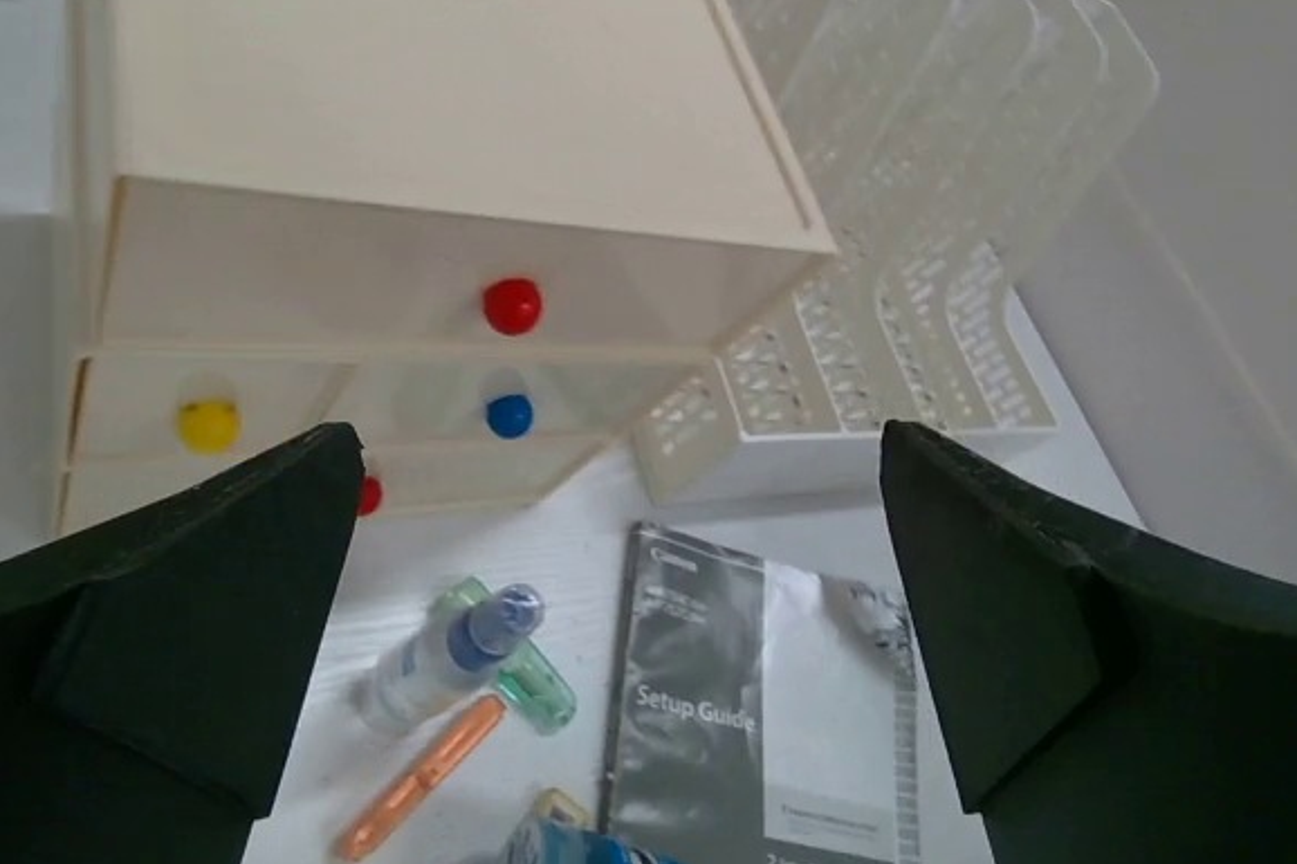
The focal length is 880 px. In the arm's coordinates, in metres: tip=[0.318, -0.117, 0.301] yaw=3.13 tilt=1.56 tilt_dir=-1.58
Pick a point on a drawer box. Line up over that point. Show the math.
Drawer box: pixel (420, 63)
Spot straight below the gripper: (485, 561)
Offset right in the image ≈ -0.041 m
Offset up in the image ≈ 0.140 m
Image right, in the arm's axes = (cos(yaw), sin(yaw)) = (cos(3.13), sin(3.13)) = (-1.000, 0.012)
Image up, in the arm's axes = (-sin(yaw), cos(yaw)) = (-0.012, -1.000)
Move = offset right · image right + offset up · image up = -0.041 · (-1.000, 0.012) + 0.140 · (-0.012, -1.000) = (0.039, -0.140) m
Target = tip + move = (0.318, -0.117) + (0.039, -0.140) = (0.357, -0.257) m
Length of the move = √(0.039² + (-0.140)²) = 0.145 m
Lined up before the move (within 0.02 m)? 0.145 ≥ 0.02, so no
